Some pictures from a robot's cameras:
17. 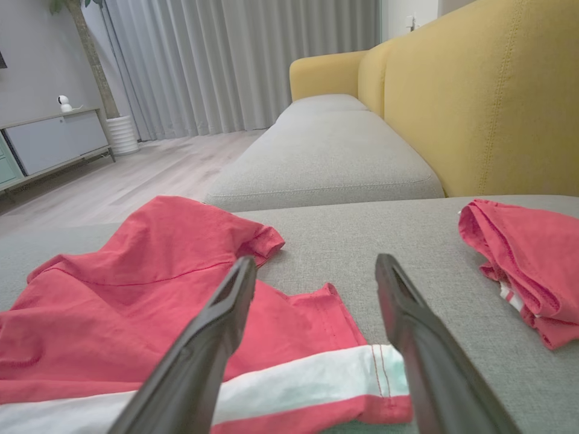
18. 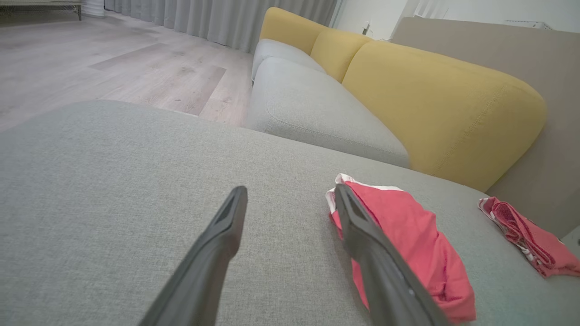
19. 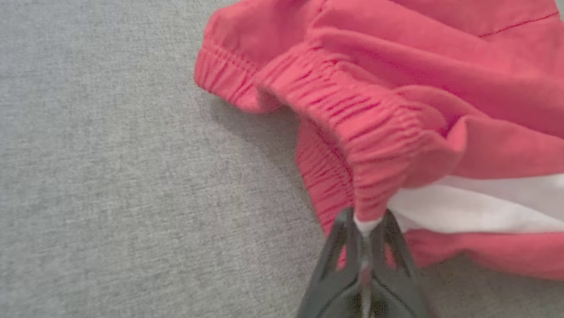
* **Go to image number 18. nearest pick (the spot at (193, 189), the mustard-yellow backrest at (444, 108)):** spot at (193, 189)
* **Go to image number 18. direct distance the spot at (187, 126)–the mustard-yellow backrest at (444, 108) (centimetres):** 82
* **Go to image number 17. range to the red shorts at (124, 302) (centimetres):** 25
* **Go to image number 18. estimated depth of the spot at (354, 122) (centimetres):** 77
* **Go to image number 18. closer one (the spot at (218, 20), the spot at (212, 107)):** spot at (212, 107)
